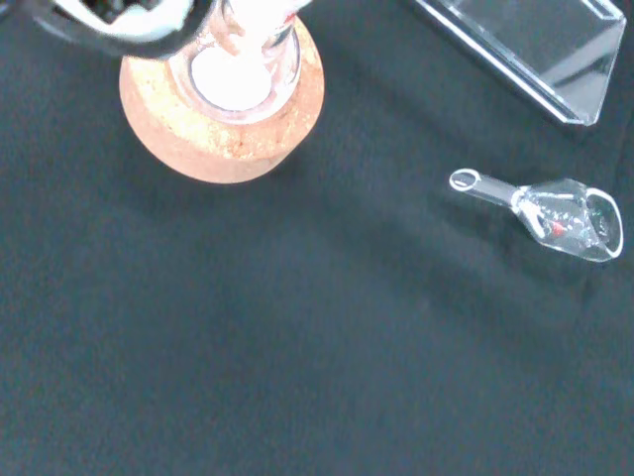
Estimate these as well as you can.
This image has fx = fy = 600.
> whats closer to the camera point (x=619, y=101) or point (x=113, y=339)
point (x=113, y=339)
> Can you tell me which is farther away, point (x=564, y=435) or point (x=172, y=362)?
point (x=564, y=435)
> Does point (x=64, y=337) appear deeper in the image than point (x=298, y=218)? (yes/no)
No
> please estimate depth for point (x=485, y=350)
I need it in m. Number only.
0.291
> how far is it point (x=298, y=218) to point (x=172, y=362)
I need it in m. Number only.
0.081
> Straight-line distance, point (x=564, y=435) to point (x=64, y=337)? I need it in m. Number only.
0.234
